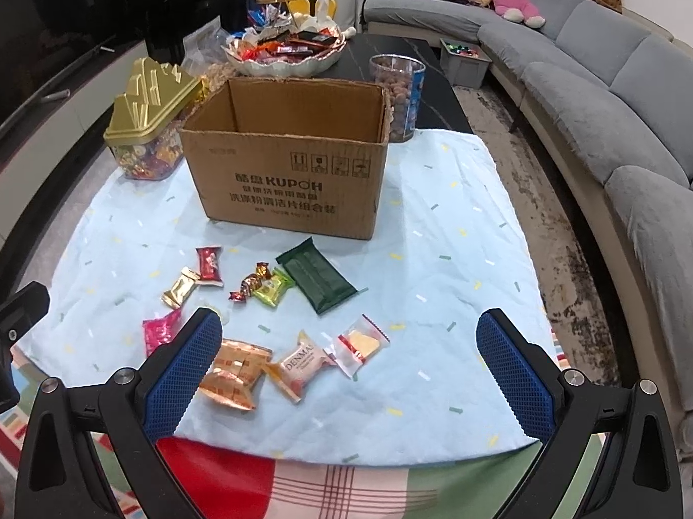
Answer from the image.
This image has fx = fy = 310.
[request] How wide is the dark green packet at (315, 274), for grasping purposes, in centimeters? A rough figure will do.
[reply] About 5 centimeters.
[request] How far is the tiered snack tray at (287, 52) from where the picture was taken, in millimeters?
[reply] Estimated at 575 millimeters.
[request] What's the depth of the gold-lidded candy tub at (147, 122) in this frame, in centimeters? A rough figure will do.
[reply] The camera is 40 centimeters from the gold-lidded candy tub at (147, 122).
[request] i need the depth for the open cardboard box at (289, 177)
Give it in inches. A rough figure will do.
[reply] Close to 13 inches.
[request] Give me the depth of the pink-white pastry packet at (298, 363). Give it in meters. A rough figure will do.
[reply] That's 0.27 meters.
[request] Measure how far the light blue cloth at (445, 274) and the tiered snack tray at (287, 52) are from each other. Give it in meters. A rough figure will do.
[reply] The distance is about 0.53 meters.
